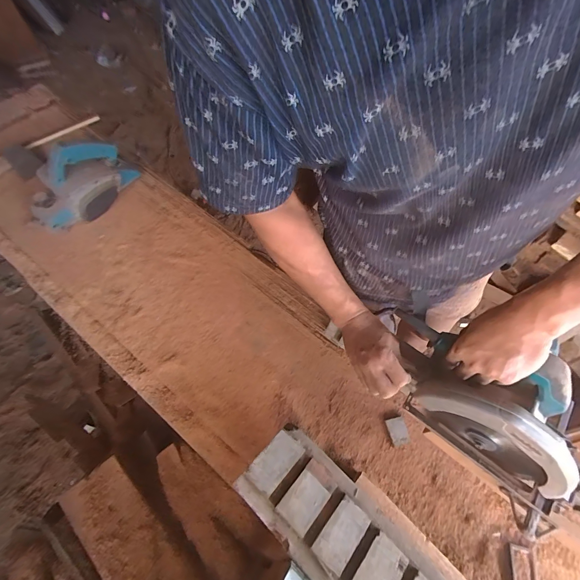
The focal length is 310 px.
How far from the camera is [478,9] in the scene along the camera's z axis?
0.520ft

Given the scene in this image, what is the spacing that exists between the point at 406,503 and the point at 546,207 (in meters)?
0.530

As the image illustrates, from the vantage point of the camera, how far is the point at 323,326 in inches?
27.59

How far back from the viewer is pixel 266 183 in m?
0.351

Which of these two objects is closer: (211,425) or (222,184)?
(222,184)

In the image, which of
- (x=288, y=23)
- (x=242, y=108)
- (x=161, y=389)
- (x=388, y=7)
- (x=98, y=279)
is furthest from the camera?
(x=98, y=279)

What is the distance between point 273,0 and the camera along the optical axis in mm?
177

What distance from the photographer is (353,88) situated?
0.199 metres

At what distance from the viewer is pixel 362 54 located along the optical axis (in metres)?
0.185

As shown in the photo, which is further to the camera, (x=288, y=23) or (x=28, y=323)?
(x=28, y=323)

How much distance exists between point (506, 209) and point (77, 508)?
2.712ft

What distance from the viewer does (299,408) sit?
2.001 ft

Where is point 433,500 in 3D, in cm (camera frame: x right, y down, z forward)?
(26.0, 38.2, 55.8)

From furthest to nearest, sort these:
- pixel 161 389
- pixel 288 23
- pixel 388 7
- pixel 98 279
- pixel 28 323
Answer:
1. pixel 28 323
2. pixel 98 279
3. pixel 161 389
4. pixel 288 23
5. pixel 388 7

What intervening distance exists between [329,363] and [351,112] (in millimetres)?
539

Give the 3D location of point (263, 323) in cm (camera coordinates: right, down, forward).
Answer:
(-6.0, 7.6, 68.5)

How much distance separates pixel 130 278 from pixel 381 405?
24.88 inches

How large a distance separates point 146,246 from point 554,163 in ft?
2.502

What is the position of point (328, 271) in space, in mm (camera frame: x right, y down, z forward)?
(59, -29, 472)

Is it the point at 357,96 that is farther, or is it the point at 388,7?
the point at 357,96

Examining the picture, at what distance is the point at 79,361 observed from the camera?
0.846m

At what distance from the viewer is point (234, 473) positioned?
57.0cm

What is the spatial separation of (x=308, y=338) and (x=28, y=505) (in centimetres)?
134.2
